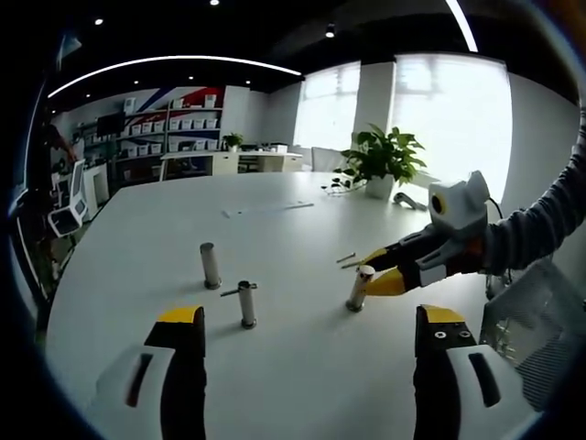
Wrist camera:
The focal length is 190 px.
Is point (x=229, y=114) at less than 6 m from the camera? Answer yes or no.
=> yes
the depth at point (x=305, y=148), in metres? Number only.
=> 4.04
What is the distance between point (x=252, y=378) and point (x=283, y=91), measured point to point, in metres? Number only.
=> 5.66
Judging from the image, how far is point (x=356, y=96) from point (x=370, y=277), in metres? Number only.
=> 3.34
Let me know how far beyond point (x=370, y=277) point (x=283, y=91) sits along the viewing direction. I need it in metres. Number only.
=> 4.12
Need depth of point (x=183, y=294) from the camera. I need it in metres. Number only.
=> 0.22
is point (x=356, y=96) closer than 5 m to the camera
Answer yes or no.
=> yes
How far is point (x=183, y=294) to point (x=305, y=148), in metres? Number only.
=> 4.21
